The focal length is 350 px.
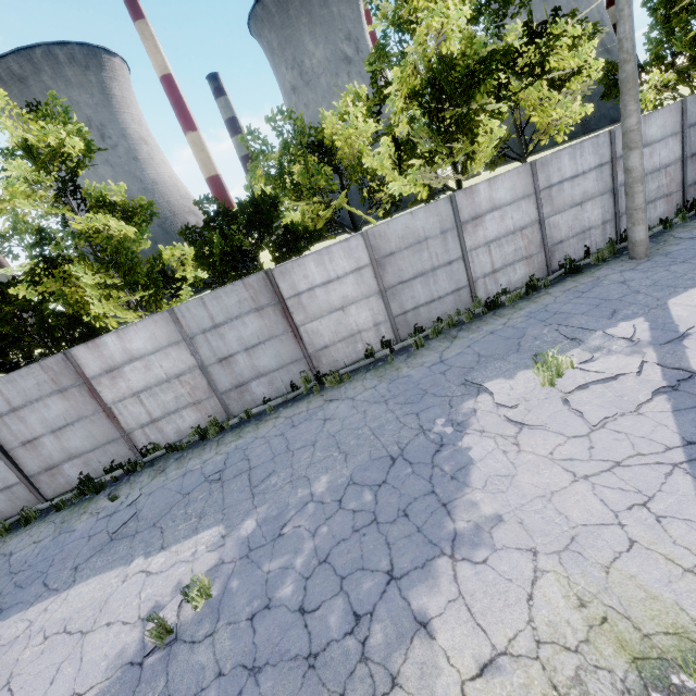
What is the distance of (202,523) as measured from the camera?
6.91 metres

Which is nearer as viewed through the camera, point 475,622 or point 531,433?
point 475,622

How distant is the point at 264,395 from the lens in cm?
1084

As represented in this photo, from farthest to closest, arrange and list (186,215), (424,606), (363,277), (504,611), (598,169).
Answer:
(186,215)
(598,169)
(363,277)
(424,606)
(504,611)

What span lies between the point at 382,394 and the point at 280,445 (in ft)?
9.28

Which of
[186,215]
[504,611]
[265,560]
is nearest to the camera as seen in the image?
[504,611]

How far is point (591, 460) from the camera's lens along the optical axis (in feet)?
16.7

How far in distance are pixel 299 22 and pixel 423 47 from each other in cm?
7531

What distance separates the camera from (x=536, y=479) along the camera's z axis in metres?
5.14

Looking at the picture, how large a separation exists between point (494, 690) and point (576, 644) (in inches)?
36.0

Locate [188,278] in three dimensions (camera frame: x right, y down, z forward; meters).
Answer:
(-5.97, -2.59, 13.05)

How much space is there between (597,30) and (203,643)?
24.2m

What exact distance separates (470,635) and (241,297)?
8.76 m

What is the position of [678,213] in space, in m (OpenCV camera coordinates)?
(11.89, -4.84, 12.53)

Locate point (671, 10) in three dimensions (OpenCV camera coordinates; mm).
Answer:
(13648, -14244, 14680)

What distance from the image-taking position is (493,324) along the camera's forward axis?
10.2 metres

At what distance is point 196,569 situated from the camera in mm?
5918

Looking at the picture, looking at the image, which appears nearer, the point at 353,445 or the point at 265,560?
the point at 265,560

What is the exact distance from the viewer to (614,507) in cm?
438

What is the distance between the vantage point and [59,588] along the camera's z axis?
22.0 ft

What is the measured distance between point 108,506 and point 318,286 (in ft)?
25.7

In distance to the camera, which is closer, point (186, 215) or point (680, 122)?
point (680, 122)

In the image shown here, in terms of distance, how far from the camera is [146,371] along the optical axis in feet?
32.5
